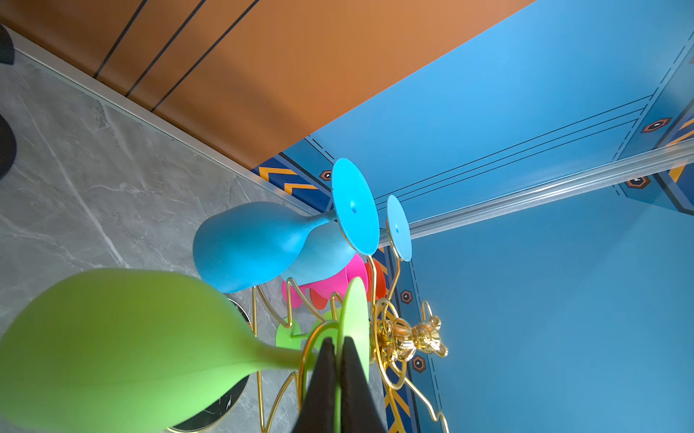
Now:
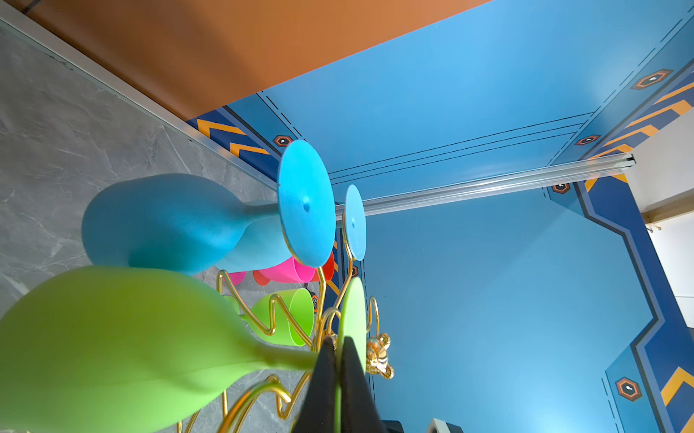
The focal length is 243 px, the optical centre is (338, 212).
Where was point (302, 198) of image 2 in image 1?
[349, 202]
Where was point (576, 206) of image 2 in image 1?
[663, 200]
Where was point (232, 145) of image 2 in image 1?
[286, 185]
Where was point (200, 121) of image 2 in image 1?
[261, 169]
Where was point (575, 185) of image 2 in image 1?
[656, 177]
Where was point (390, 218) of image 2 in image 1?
[439, 238]
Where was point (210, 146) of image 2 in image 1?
[270, 188]
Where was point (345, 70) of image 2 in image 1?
[376, 105]
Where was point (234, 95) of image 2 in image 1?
[287, 142]
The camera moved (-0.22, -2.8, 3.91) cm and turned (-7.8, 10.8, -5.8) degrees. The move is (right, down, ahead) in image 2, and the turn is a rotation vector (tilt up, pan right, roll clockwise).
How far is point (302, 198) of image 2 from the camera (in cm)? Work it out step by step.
Same point in image 1: (349, 202)
Lens distortion: small
Without the rotation = (349, 202) rotated by (7.8, -10.8, 5.8) degrees = (305, 167)
Parallax in y = 167 - 198 = -31 px
Pixels from centre = 167 - 212 = -45 px
Depth = (focal length · move down - pixels from centre · move ahead) / parallax = (243 · (-2.8) - (-45) · 3.91) / (-31) = (-680.4 - (-175.95)) / (-31) = -504.45 / (-31) = 16.3 cm
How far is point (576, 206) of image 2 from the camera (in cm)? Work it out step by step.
Same point in image 1: (663, 200)
Lens distortion: small
Without the rotation = (663, 200) rotated by (7.8, -10.8, 5.8) degrees = (563, 197)
Parallax in x = 563 - 576 = -13 px
Pixels from centre = 563 - 338 = 225 px
Depth = (focal length · move right - pixels from centre · move ahead) / parallax = (243 · (-0.22) - 225 · 3.91) / (-13) = (-53.46 - 879.75) / (-13) = -933.21 / (-13) = 71.8 cm
